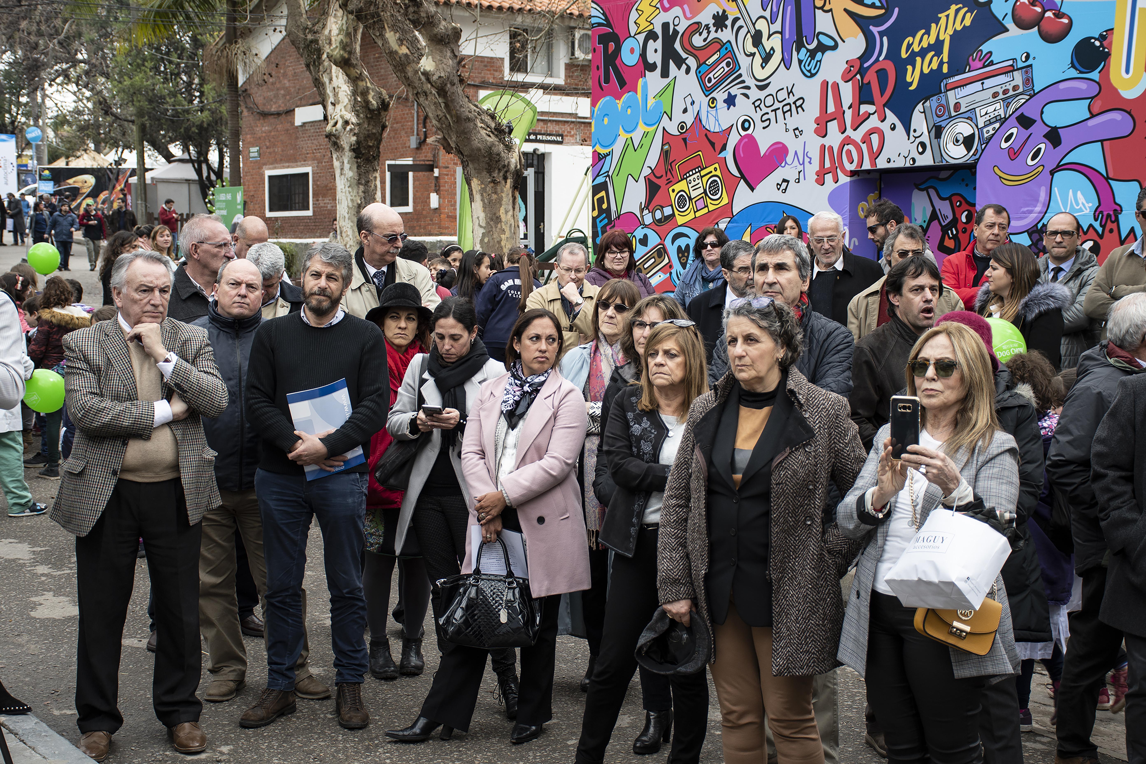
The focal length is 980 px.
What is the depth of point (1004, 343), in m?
5.449
